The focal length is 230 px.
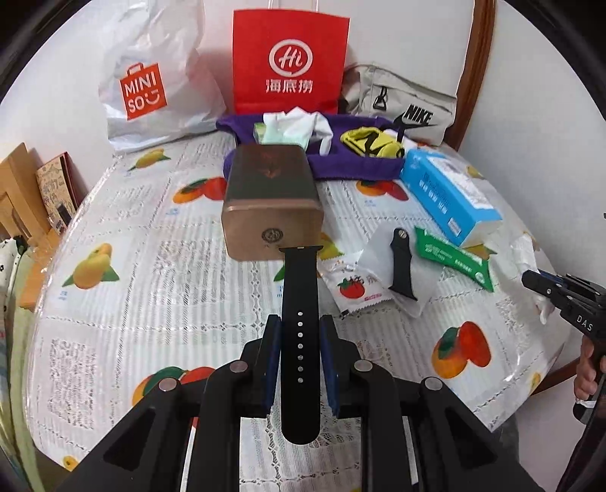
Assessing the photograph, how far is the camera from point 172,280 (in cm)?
18.8

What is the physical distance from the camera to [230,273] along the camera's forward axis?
20.1cm

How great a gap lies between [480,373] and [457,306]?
7.7 centimetres

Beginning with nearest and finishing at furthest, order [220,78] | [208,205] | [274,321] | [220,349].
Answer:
[274,321], [220,349], [208,205], [220,78]

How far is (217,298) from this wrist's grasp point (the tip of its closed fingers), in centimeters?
8.5

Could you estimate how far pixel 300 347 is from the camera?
0.376ft

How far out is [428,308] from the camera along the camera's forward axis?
19.7 centimetres

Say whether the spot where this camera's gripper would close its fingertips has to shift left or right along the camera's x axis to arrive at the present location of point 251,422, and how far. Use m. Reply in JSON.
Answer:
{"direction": "left", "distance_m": 0.032}

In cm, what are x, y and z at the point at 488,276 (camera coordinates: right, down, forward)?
(24.4, 1.8, 22.6)

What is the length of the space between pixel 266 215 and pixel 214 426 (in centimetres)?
14.9

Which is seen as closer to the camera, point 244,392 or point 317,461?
point 244,392

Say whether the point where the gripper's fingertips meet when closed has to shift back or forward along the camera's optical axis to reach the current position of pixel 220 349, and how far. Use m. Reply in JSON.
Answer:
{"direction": "forward", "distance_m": 0.028}

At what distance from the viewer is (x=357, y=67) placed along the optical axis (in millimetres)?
377

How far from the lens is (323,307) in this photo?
0.189 m

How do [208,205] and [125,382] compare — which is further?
[208,205]

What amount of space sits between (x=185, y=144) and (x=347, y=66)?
410 millimetres

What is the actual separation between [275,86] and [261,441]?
1.764ft

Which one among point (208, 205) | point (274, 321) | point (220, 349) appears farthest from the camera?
point (208, 205)

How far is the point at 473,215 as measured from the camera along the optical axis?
0.701 ft

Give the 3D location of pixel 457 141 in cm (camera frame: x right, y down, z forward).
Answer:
(57.3, -43.9, 61.1)

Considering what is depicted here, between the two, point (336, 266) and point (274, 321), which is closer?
point (274, 321)

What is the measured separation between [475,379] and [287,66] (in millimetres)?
562

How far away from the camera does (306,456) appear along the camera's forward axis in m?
0.116

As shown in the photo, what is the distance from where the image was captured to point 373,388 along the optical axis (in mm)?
63

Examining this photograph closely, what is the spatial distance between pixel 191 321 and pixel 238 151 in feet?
0.576

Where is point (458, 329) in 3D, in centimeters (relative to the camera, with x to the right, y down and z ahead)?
(15.7, 6.6, 18.4)

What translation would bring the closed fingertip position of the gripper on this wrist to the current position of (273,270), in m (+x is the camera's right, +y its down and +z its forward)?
(-0.023, -0.028, 0.077)
